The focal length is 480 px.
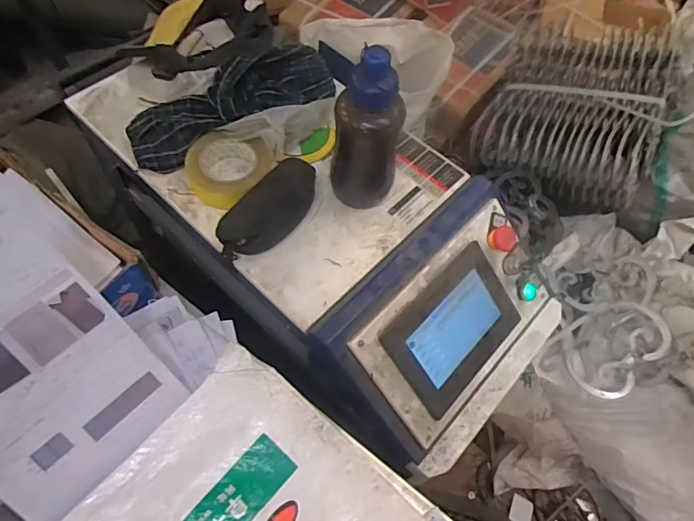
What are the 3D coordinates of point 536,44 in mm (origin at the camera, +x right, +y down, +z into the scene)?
(426, -486, 1086)

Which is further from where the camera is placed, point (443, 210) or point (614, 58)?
point (614, 58)

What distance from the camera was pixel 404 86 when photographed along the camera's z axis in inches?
42.43

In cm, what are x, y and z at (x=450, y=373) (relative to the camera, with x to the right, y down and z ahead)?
(13.8, 15.2, 64.7)

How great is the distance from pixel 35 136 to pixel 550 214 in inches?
48.99

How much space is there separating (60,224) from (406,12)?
44.58 inches

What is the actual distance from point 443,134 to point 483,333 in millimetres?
744

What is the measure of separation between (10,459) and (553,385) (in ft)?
3.14

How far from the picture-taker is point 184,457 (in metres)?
0.55

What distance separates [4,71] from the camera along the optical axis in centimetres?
150.9

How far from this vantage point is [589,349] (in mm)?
1017

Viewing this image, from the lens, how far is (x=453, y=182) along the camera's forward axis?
2.408ft

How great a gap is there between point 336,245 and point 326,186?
9.7 cm

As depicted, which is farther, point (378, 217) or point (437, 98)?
point (437, 98)

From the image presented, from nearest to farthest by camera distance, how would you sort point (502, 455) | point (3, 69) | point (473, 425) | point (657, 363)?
point (473, 425)
point (657, 363)
point (502, 455)
point (3, 69)

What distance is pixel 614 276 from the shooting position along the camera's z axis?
1.05 m

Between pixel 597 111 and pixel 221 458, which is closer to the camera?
pixel 221 458

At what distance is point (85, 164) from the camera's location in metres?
1.18

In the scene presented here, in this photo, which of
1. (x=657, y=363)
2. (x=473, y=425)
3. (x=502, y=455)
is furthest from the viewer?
(x=502, y=455)

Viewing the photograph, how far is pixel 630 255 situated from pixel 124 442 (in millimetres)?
1004

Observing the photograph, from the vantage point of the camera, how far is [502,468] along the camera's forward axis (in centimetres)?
115.6

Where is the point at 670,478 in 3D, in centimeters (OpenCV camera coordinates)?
(66.0, 44.4, 98.2)

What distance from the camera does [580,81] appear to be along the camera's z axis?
1.05 meters
